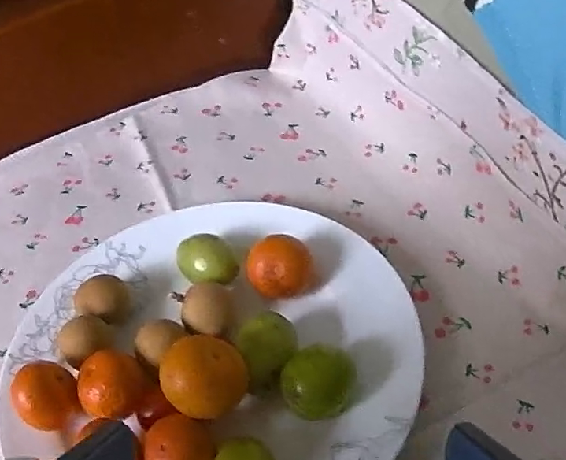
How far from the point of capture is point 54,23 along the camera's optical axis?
38.0 centimetres

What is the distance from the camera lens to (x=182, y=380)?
0.714 feet

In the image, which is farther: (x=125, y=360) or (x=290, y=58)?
(x=290, y=58)

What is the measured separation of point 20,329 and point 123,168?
14.7cm

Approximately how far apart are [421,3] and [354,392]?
20.7 centimetres

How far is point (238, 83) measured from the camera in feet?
1.434

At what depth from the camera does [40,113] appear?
1.382 ft

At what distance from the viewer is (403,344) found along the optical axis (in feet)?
0.823

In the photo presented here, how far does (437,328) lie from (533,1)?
0.506 feet

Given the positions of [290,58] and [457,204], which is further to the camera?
[290,58]

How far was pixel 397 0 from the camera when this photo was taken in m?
0.312

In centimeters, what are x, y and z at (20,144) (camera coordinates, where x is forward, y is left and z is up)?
(43.0, 20.7, 7.2)

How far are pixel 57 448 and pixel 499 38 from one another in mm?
268

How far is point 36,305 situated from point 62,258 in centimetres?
5.0

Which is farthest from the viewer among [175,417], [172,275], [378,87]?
[378,87]

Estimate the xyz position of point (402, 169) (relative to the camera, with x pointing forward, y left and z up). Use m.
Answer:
(0.348, -0.072, 0.037)

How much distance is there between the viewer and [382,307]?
269 mm

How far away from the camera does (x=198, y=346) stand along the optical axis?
0.224 meters

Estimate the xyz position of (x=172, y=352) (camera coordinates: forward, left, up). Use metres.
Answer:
(0.225, 0.044, -0.048)

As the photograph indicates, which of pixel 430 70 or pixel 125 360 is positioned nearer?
pixel 125 360

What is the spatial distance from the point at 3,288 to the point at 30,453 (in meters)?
0.131

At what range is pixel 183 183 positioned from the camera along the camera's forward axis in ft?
1.234

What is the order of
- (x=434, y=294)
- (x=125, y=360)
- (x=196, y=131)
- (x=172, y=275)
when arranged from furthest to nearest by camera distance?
(x=196, y=131)
(x=172, y=275)
(x=434, y=294)
(x=125, y=360)
